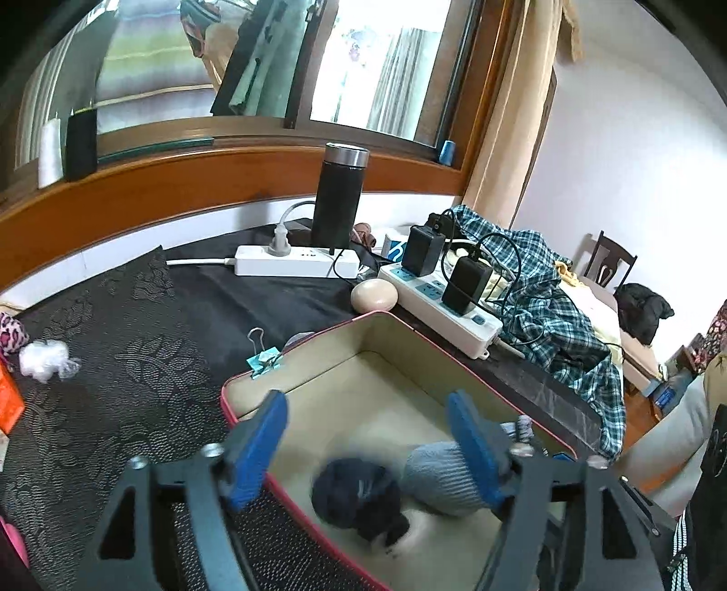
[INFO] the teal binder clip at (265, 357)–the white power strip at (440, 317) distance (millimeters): 235
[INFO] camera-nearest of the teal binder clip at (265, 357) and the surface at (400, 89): teal binder clip at (265, 357)
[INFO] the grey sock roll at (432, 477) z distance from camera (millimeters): 161
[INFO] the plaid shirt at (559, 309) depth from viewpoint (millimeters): 467
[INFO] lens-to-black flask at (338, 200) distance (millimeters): 398
